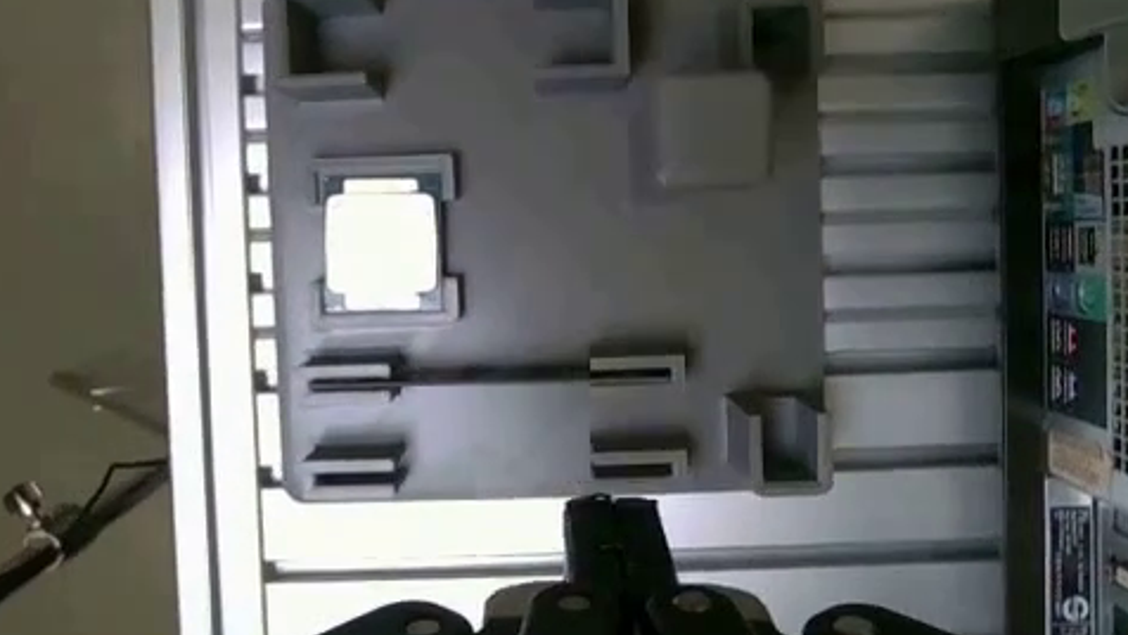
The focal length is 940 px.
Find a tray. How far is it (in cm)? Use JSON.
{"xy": [539, 207], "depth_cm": 36.5}
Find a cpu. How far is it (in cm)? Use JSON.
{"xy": [385, 249], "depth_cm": 35.2}
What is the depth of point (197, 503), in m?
0.376
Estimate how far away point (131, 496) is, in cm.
65.4
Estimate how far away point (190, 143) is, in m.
0.375
